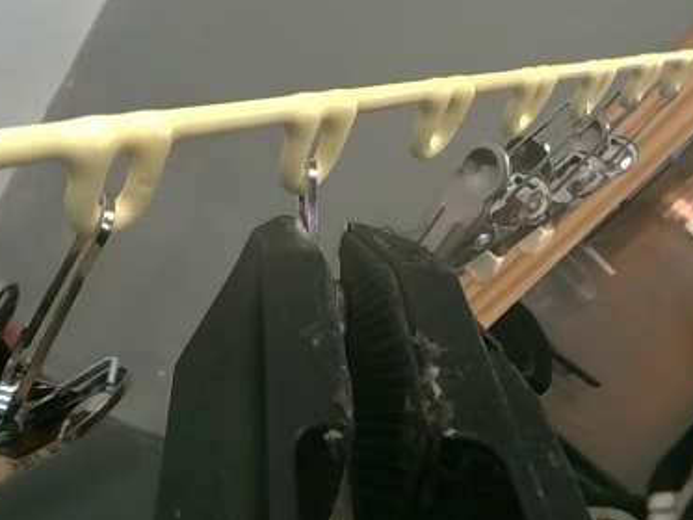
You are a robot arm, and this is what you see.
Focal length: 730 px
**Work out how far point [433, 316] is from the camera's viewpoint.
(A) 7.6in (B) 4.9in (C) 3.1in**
C

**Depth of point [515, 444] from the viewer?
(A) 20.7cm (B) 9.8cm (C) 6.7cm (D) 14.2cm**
C

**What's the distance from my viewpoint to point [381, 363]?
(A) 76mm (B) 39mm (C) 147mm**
A

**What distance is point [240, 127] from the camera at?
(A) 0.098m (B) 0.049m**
A

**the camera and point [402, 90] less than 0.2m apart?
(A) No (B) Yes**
B

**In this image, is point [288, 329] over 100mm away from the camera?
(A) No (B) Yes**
A

